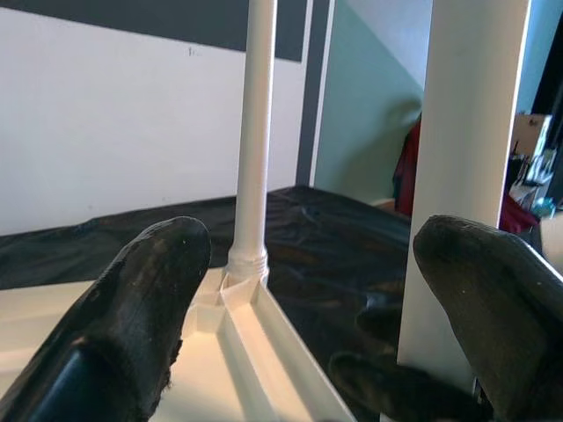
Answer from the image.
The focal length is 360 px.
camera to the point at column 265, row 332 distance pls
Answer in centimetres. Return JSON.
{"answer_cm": 36}
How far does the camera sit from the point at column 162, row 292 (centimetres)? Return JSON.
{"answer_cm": 7}
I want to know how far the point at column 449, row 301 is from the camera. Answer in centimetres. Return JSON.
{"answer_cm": 9}
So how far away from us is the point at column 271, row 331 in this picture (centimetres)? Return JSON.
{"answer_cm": 36}
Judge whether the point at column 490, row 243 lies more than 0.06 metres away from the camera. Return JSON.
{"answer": true}
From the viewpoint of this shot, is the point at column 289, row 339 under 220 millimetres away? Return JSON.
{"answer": false}
